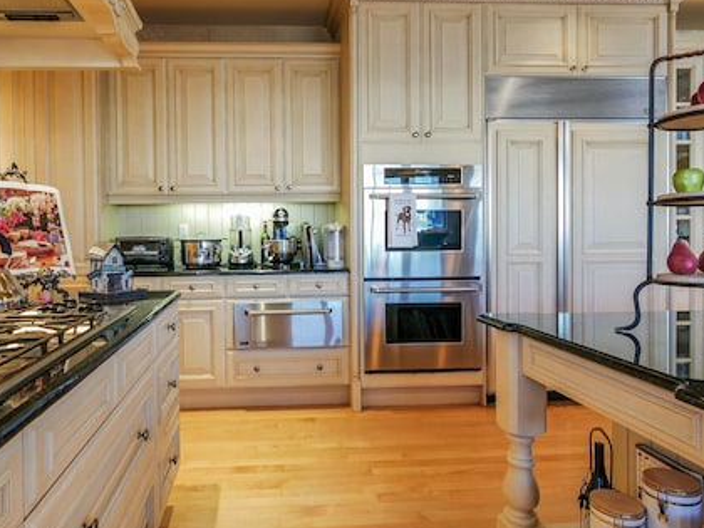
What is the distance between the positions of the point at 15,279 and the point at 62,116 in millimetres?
2036

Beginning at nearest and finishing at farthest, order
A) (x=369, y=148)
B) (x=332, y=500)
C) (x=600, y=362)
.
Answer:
(x=600, y=362) → (x=332, y=500) → (x=369, y=148)

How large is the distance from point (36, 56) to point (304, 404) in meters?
2.54

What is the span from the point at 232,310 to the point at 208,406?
65 centimetres

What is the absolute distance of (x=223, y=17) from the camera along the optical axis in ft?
12.5

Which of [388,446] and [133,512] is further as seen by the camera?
[388,446]

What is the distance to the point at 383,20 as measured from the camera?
134 inches

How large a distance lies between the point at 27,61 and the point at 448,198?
2.48 meters

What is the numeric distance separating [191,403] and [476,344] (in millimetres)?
1876

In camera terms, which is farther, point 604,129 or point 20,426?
point 604,129

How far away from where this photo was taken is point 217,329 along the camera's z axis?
11.0 feet

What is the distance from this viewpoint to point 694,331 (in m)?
1.58

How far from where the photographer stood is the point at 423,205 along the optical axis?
346 centimetres

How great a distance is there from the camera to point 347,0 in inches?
133

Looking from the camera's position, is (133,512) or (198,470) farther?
(198,470)

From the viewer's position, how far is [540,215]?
3640 millimetres

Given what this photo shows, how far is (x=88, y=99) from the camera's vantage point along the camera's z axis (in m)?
3.29

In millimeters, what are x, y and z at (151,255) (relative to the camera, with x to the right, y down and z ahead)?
(-1348, -56, 3454)

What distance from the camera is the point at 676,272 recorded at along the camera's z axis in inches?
56.0

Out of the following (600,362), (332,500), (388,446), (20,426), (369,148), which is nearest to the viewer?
(20,426)

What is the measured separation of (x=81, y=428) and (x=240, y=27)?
12.0 ft

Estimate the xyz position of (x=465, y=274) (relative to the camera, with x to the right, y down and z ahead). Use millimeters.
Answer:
(705, 62, 3524)

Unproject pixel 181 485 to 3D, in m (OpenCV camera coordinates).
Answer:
(-0.76, 0.98, 2.32)
